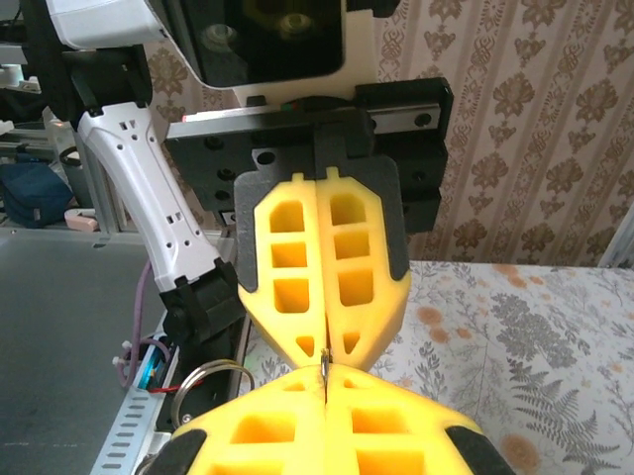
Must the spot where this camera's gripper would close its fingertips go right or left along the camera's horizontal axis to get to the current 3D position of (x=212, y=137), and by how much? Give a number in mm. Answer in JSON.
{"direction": "left", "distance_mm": 38}

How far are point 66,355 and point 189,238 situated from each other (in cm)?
26.0

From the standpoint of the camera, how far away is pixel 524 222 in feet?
2.50

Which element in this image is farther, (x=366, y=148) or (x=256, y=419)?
(x=366, y=148)

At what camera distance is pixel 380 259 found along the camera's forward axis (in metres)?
0.11

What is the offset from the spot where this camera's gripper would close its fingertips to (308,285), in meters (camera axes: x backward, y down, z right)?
(-0.020, -0.021, -0.004)

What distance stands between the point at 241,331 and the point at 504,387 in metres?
0.35

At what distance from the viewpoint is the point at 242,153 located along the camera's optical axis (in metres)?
0.14

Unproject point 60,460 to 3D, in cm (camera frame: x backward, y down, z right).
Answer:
(-39.1, 22.9, -26.5)

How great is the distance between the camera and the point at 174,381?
18.41 inches

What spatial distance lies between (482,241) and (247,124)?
2.455 ft

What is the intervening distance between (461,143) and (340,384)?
67.2 centimetres

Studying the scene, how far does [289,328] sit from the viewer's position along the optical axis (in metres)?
0.11

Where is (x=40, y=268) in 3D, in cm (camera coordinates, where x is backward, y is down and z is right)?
(-63.9, 5.3, -46.7)

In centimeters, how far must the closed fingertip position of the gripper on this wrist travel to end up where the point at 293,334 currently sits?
1.9

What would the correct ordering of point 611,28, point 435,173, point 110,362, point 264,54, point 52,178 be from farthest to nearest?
1. point 52,178
2. point 611,28
3. point 110,362
4. point 435,173
5. point 264,54

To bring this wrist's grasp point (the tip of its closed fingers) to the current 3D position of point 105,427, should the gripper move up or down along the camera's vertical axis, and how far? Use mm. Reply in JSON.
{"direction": "down", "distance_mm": 174}

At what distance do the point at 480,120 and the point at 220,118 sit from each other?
622 mm

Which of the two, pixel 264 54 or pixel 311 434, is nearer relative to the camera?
pixel 311 434

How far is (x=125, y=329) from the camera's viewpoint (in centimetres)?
54.0

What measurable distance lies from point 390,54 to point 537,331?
48.0cm

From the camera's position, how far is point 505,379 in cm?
50.5

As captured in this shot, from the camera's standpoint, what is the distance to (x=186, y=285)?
0.40m

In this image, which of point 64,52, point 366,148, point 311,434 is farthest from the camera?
point 64,52

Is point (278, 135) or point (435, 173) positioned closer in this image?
point (278, 135)

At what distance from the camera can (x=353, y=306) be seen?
0.11m

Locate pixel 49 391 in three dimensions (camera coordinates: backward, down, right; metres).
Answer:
(-0.454, 0.183, -0.322)
